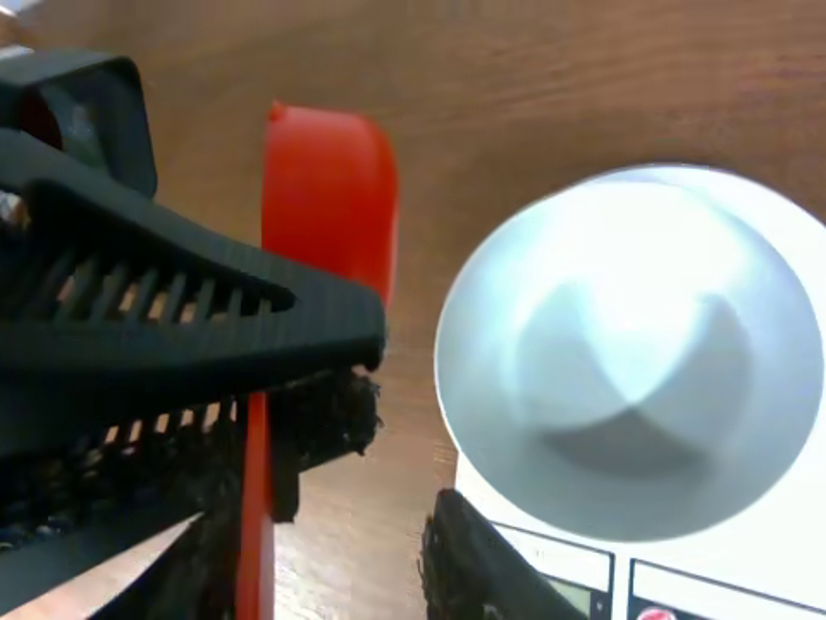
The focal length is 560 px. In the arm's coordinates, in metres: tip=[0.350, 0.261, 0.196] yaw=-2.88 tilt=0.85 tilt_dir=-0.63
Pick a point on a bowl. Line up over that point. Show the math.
Bowl: pixel (625, 360)
Where the gripper would land: (576, 462)
Error right in the picture ≈ 0.020 m
Error up in the picture ≈ 0.039 m
Picture right, in the arm's axes = (cos(yaw), sin(yaw)) = (cos(-2.88), sin(-2.88)) = (-0.966, -0.259)
Picture up, in the arm's axes = (-sin(yaw), cos(yaw)) = (0.259, -0.966)
Move = error right × picture right + error up × picture up = 0.020 × (-0.966, -0.259) + 0.039 × (0.259, -0.966) = (-0.009, -0.043) m
Goal = tip + move = (0.350, 0.261) + (-0.009, -0.043) = (0.341, 0.218) m
Length of the move = √((-0.009)² + (-0.043)²) = 0.044 m
Lined up to begin with (within 0.02 m)? 0.044 ≥ 0.02, so no
